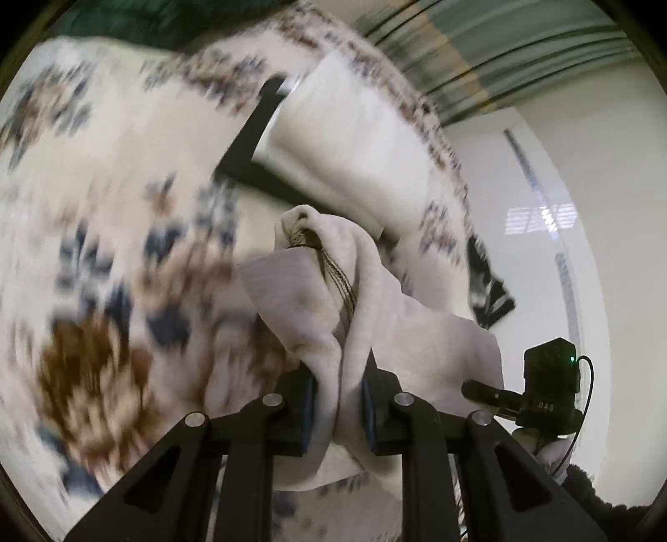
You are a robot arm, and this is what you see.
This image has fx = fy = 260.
> For point (480,114) and the small light-grey fleece garment at (367,292), whose distance to the camera is larger?
Point (480,114)
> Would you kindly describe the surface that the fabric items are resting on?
A floral-patterned, bed-like fabric surface
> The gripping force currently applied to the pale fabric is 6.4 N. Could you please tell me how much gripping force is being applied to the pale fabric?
The gripping force being applied to the pale fabric is 6.4 N.
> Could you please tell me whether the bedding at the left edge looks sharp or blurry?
Rather blurry
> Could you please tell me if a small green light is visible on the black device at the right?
Yes, there is a small green light on the black device at the right.
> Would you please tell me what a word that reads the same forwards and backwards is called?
A word that reads the same forwards and backwards is called a palindrome.
